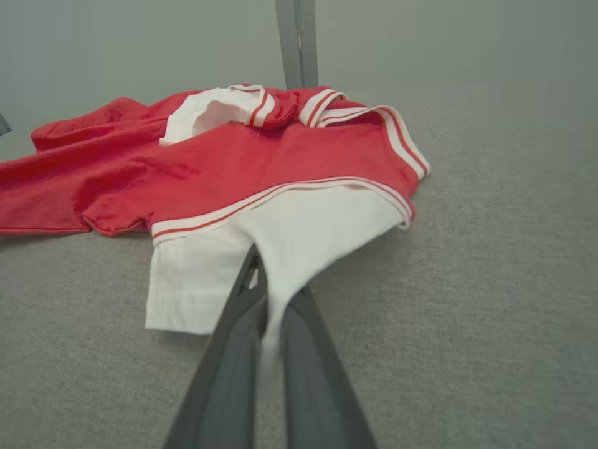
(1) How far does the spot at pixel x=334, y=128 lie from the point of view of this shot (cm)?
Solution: About 27.7 centimetres.
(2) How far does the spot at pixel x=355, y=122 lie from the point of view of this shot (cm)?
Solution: About 28.1 centimetres.
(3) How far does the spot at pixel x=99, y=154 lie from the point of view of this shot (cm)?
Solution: About 27.1 centimetres.
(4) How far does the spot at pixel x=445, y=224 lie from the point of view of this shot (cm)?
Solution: About 19.9 centimetres.
